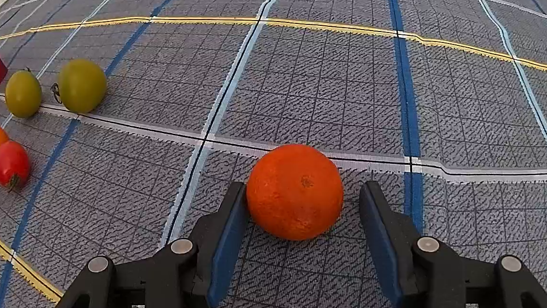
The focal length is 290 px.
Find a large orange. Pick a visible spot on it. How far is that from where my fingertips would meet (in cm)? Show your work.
Where the fingertips would meet: at (306, 196), depth ~ 12.9 cm
Large orange: at (294, 191), depth ~ 10.0 cm
Forward = object depth - fingertip depth = 10.0 - 12.9 = -2.9 cm
Right of the fingertips ~ -0.4 cm
Down from the fingertips ~ -1.0 cm
Distance = sqrt(forward**2 + right**2 + down**2) = sqrt((-2.9)**2 + (-0.4)**2 + (-1.0)**2) = 3.1 cm
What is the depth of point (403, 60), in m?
0.184
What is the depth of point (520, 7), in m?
0.252
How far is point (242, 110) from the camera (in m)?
0.159
